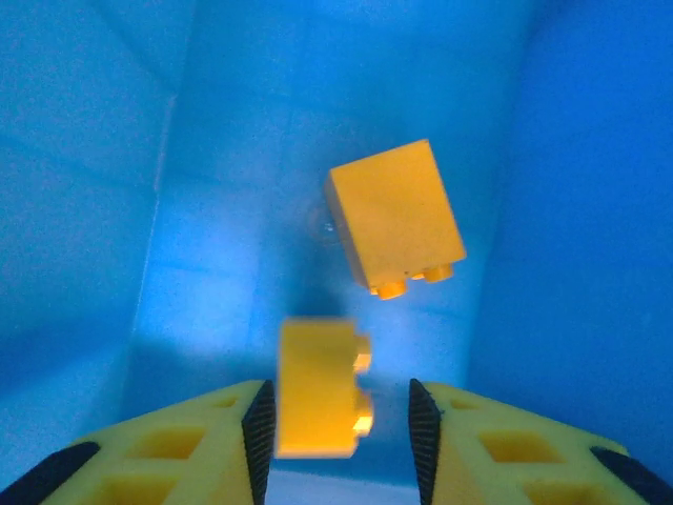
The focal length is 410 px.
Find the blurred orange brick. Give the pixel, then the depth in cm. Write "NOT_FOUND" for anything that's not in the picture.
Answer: [315, 389], 11.0 cm
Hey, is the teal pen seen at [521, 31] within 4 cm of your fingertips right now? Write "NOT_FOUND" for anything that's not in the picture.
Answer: NOT_FOUND
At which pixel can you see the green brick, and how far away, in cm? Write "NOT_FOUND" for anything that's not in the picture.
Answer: NOT_FOUND
